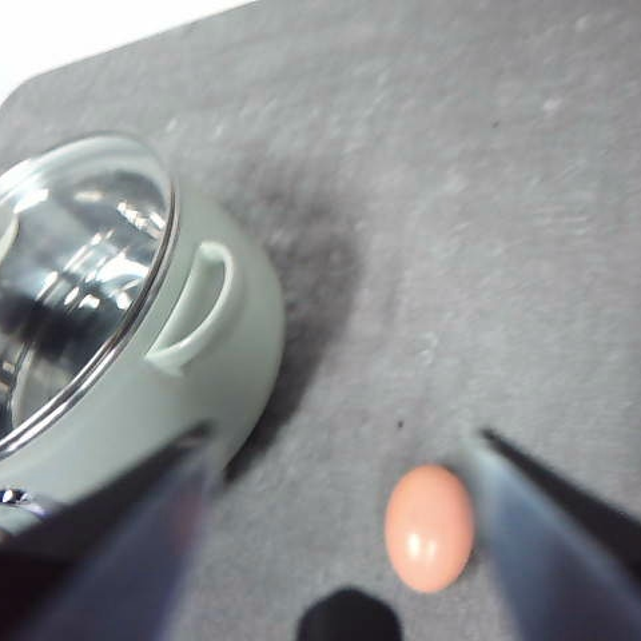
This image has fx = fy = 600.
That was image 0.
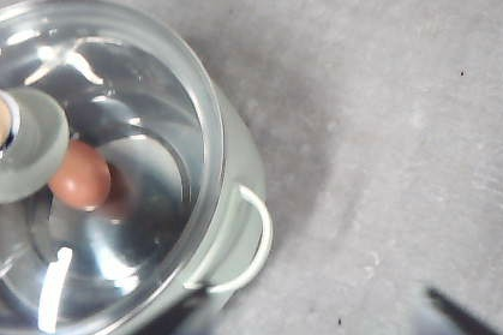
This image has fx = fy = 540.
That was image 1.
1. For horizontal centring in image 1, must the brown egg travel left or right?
right
